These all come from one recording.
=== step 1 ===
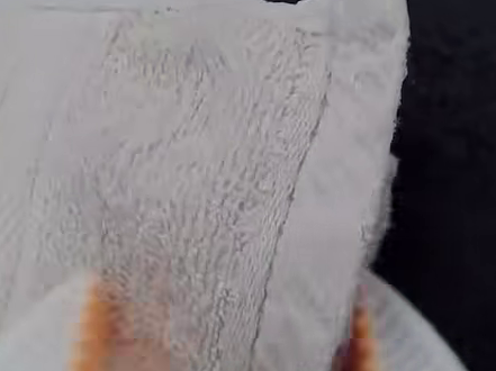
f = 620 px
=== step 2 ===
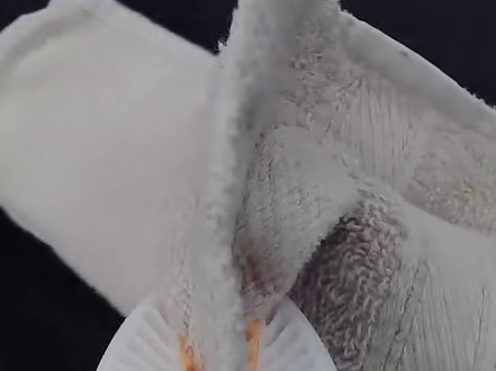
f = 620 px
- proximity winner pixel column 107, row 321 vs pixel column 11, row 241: Pixel column 107, row 321.
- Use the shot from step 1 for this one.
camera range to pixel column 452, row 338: 4.4 in.
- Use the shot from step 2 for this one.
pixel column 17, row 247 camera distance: 10.0 in.
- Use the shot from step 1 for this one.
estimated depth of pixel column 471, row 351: 4.3 in.
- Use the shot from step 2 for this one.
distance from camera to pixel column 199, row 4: 10.9 in.
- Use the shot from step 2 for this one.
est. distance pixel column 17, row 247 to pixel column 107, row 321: 2.4 in.
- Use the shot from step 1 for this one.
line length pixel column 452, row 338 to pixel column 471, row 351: 0.2 in.
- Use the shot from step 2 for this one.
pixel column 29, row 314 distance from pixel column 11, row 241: 1.5 in.
